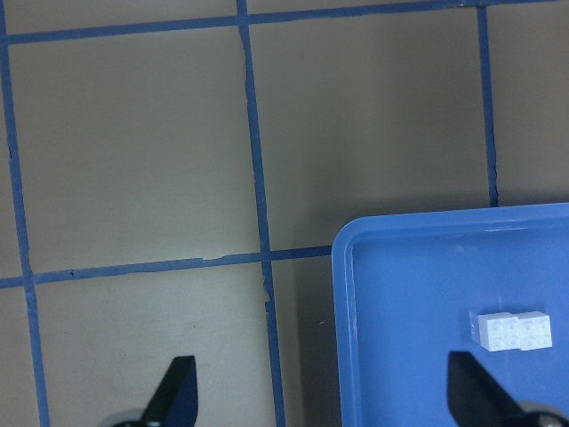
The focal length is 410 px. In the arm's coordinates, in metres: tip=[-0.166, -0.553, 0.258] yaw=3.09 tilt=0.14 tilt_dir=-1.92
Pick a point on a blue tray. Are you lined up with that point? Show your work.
Blue tray: at (415, 275)
Going straight down, the gripper lands at: (291, 275)
Gap right in the image ≈ 0.126 m
Gap up in the image ≈ -0.003 m
Image right, in the arm's axes = (cos(yaw), sin(yaw)) = (cos(3.09), sin(3.09)) = (-0.999, 0.052)
Image up, in the arm's axes = (-sin(yaw), cos(yaw)) = (-0.052, -0.999)
Move = gap right · image right + gap up · image up = 0.126 · (-0.999, 0.052) + (-0.003) · (-0.052, -0.999) = (-0.126, 0.010) m
Target = tip + move = (-0.166, -0.553) + (-0.126, 0.010) = (-0.292, -0.543) m
Distance to move = √((-0.126)² + 0.010²) = 0.126 m
Lined up (within 0.02 m)? 0.126 ≥ 0.02, so no
